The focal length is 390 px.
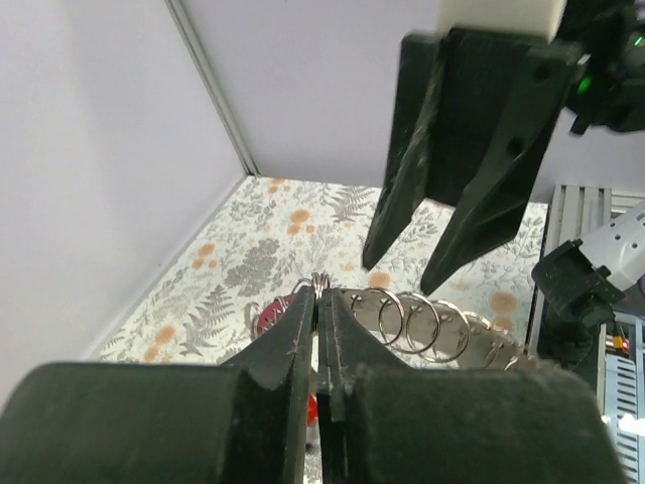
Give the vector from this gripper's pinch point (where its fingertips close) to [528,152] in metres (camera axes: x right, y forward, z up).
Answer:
(0.103, 0.041, 0.065)

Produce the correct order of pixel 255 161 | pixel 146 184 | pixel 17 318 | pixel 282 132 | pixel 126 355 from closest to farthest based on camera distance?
pixel 17 318
pixel 126 355
pixel 146 184
pixel 282 132
pixel 255 161

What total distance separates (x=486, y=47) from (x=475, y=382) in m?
0.195

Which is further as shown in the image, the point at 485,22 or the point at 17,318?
the point at 17,318

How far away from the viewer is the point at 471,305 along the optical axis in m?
0.613

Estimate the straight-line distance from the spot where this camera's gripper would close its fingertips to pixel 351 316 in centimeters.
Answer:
4.1

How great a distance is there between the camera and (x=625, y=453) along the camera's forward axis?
0.435 m

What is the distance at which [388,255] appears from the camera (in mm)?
725

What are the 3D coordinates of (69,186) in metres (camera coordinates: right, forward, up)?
(-0.446, 0.676, 0.107)

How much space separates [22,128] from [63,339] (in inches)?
14.57

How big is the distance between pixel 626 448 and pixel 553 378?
559 millimetres

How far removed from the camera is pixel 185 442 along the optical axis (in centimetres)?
3.0

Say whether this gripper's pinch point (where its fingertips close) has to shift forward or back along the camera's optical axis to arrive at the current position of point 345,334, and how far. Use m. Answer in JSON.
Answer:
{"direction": "back", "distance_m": 0.054}

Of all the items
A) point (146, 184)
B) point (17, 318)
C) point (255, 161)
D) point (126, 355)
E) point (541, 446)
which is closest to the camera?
point (541, 446)

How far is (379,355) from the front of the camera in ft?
0.272

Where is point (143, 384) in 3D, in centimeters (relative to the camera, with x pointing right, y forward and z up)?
(-1.5, 3.3, -1.1)

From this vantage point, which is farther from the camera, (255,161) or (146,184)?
(255,161)

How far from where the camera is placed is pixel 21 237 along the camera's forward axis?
0.625m

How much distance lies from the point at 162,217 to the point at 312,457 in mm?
597

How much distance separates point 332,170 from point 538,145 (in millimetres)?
794

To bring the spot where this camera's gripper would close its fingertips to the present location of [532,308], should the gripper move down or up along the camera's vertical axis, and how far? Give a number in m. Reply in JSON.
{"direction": "down", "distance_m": 0.073}

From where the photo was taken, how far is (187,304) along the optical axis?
30.28 inches

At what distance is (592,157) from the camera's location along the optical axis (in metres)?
0.684

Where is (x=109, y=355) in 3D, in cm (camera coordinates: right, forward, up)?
(-40.7, 73.3, -20.4)

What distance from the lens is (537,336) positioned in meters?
0.549

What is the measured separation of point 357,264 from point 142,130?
1.661 ft

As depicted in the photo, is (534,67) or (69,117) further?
(69,117)
